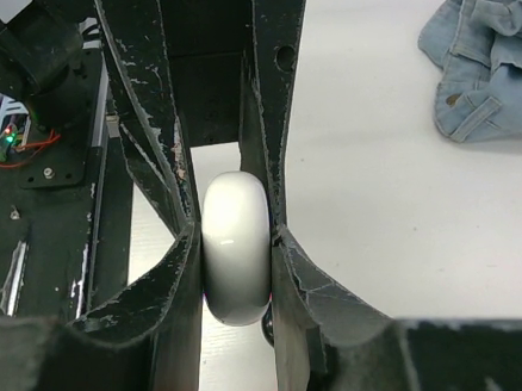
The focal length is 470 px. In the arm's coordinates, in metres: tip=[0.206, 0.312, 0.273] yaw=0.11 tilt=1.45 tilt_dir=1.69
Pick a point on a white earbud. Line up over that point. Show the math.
White earbud: at (236, 211)
Spot straight below the gripper: (239, 235)
Error right in the picture ≈ 0.000 m
Error up in the picture ≈ -0.001 m
Picture right, in the arm's axes = (cos(yaw), sin(yaw)) = (cos(0.11), sin(0.11)) = (0.994, 0.110)
Picture up, in the arm's axes = (-sin(yaw), cos(yaw)) = (-0.110, 0.994)
Move = error right × picture right + error up × picture up = 0.000 × (0.994, 0.110) + (-0.001) × (-0.110, 0.994) = (0.000, -0.001) m
New position = tip + move = (0.206, 0.312) + (0.000, -0.001) = (0.206, 0.311) m
Distance to move = √(0.000² + (-0.001)²) = 0.001 m
Already lined up (within 0.02 m)? 0.001 < 0.02, so yes
